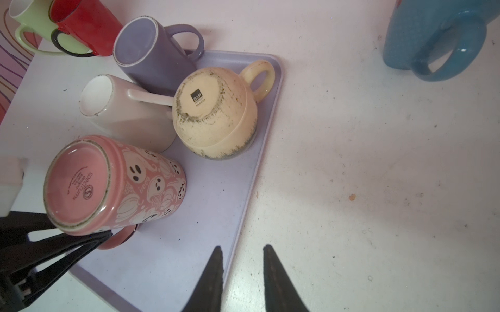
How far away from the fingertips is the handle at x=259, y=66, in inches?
Estimated at 7.0 in.

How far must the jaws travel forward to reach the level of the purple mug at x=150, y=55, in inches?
7.2 in ahead.

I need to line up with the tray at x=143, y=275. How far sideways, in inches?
That's 5.3 in left.

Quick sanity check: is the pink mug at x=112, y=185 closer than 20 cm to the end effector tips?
yes

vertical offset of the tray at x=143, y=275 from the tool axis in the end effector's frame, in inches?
It's 6.5 in down in the gripper's frame.

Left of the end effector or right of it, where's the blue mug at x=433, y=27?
Right, that's it.

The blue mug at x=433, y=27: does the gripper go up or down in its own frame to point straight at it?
You'd move up.

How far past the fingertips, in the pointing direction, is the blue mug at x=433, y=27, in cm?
About 12.0 cm along the axis.

